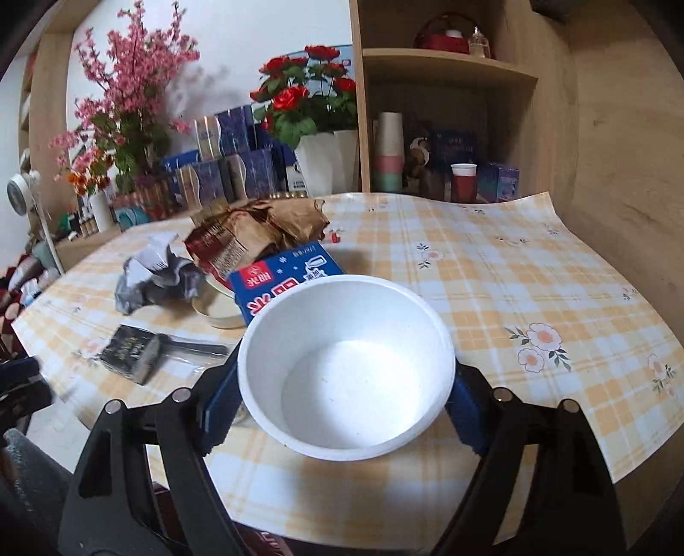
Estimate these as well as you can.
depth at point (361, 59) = 406mm
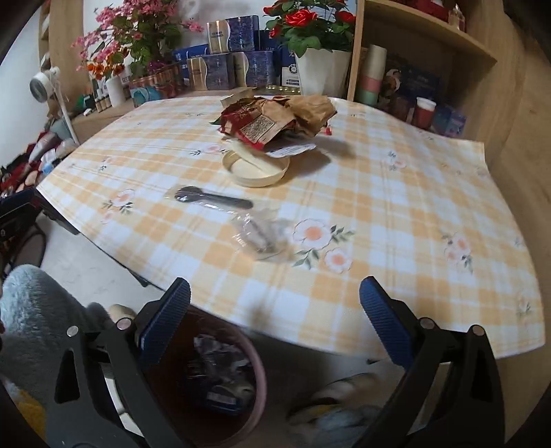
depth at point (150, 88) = 635mm
